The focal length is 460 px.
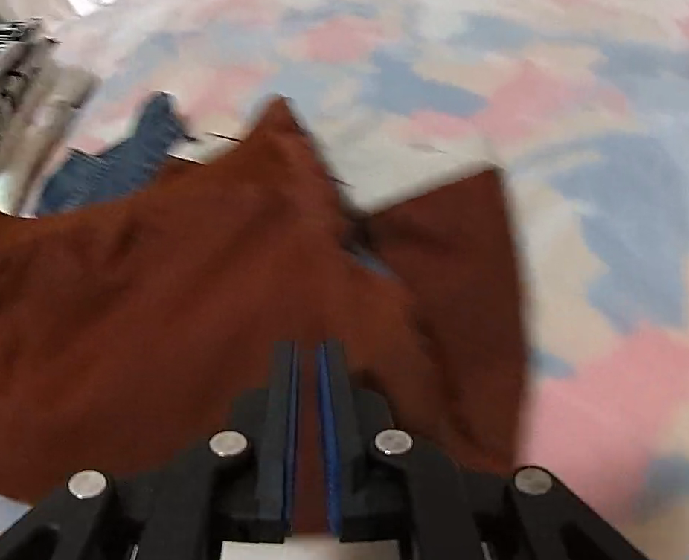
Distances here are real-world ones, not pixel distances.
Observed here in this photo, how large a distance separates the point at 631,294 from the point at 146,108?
0.392 metres

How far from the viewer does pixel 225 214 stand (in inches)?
9.32

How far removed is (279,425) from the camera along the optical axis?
0.087 m

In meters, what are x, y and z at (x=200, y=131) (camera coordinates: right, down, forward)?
(-0.120, -0.124, 0.358)

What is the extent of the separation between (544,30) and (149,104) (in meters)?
0.339

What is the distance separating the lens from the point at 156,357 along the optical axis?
0.186m

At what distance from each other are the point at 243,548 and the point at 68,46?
109.9 cm

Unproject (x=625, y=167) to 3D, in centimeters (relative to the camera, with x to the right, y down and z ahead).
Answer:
(14.7, -5.4, 20.1)

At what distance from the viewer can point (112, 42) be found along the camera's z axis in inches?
26.09

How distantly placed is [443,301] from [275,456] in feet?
0.407

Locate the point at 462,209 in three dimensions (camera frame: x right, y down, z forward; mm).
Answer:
(55, -32, 206)

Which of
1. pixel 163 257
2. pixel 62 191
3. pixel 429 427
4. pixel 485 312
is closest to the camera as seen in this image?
pixel 429 427

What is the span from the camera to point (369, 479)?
0.247ft

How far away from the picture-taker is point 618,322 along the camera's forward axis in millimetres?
165

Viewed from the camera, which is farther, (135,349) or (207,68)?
(207,68)

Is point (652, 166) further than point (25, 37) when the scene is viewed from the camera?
No

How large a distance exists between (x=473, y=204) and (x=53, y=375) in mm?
217

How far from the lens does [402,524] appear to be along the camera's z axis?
0.222 ft

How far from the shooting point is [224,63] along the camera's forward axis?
424 millimetres

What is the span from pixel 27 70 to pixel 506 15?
549 millimetres

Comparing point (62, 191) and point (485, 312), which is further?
point (62, 191)

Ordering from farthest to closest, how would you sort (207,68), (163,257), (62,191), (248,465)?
(207,68) > (62,191) > (163,257) > (248,465)

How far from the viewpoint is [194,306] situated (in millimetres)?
205
